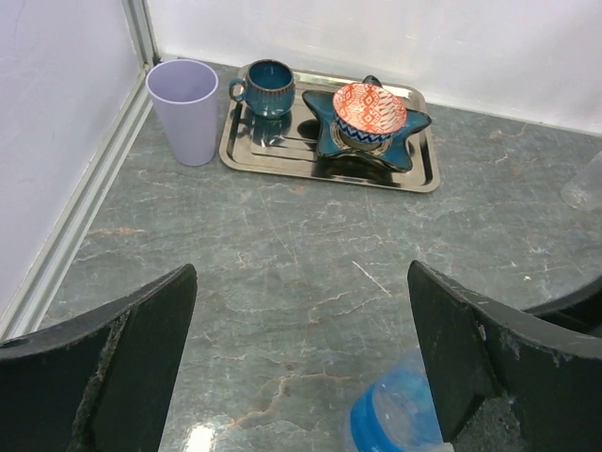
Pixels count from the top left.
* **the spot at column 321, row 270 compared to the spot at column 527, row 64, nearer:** the spot at column 321, row 270
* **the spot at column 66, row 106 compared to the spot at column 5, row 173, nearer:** the spot at column 5, row 173
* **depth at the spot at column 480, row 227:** 22 in
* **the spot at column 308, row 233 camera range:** 20 in
